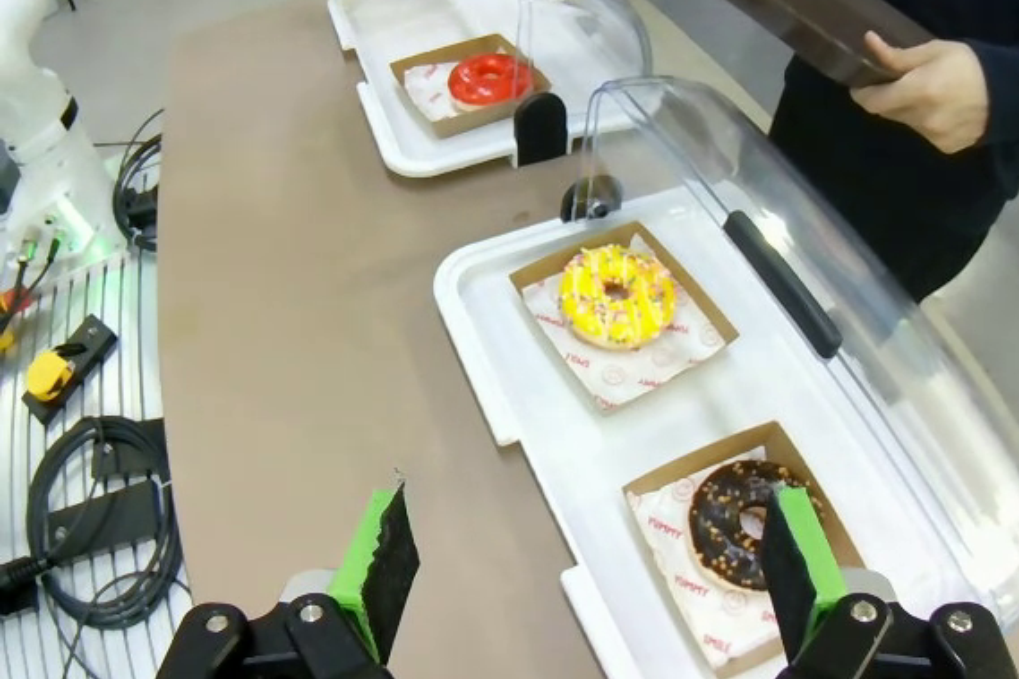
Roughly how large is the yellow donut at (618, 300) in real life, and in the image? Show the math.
True span ≈ 9.1 cm
Opposite edges: (559, 296), (674, 296)
Span in pixels = 674 - 559 = 115 px
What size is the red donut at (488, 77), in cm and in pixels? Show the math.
True span ≈ 9.1 cm
Opposite edges: (448, 87), (531, 70)
Span in pixels = sqrt((531 - 448)^2 + (87 - 70)^2) = 85 px
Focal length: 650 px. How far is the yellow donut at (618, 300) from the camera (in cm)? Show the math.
Distance = focal length * true span / span in pixels = 650 * 9.1 / 115 = 51.4 cm
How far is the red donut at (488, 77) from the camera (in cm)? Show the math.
Distance = focal length * true span / span in pixels = 650 * 9.1 / 85 = 69.6 cm
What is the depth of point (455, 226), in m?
0.585
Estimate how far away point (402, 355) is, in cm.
50.5
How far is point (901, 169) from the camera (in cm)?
59.1
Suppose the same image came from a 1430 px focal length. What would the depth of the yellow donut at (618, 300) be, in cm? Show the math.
Distance = focal length * true span / span in pixels = 1430 * 9.1 / 115 = 113.2 cm
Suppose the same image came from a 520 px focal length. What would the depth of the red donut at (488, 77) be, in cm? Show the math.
Distance = focal length * true span / span in pixels = 520 * 9.1 / 85 = 55.7 cm
